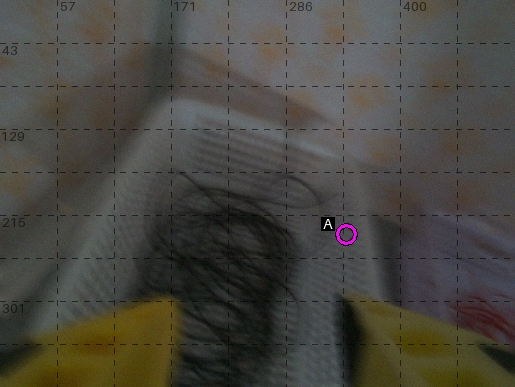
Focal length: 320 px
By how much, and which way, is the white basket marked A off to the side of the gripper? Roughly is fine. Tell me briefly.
About 0.10 meters to the right, I think.
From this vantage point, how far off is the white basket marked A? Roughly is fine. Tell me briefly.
0.36 meters, roughly.
